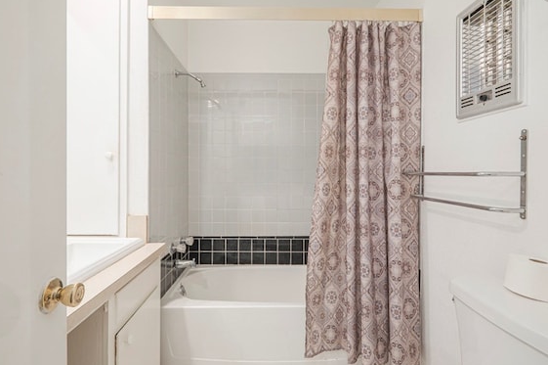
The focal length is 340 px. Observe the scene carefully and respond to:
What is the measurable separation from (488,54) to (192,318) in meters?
1.88

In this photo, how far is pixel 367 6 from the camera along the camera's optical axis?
2696 mm

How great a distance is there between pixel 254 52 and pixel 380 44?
4.31 feet

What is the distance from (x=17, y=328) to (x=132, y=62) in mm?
1618

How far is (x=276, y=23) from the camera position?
2.81m

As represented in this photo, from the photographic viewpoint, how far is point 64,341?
2.22ft

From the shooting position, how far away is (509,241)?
121cm

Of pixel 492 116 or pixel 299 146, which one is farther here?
pixel 299 146

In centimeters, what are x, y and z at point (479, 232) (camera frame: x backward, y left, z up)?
(-137, -81, -20)

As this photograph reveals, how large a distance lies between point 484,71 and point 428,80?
1.40 ft

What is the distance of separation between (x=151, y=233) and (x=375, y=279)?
1.23 meters

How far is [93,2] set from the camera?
1.79 metres

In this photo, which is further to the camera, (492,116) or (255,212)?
(255,212)

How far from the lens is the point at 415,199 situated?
1792mm

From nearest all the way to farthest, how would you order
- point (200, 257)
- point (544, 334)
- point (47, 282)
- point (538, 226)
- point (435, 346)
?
point (47, 282)
point (544, 334)
point (538, 226)
point (435, 346)
point (200, 257)

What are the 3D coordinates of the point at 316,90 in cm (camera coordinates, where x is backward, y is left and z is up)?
(-284, -35, 76)

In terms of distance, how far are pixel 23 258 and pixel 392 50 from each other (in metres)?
1.78

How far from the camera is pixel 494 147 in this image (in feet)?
4.20

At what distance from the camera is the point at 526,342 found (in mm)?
771

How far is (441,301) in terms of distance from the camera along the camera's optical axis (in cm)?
164

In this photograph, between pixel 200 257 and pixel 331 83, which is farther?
pixel 200 257

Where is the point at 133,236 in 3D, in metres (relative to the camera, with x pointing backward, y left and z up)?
(-1.82, 0.75, -0.29)

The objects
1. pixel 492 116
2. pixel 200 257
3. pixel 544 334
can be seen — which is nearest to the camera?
pixel 544 334
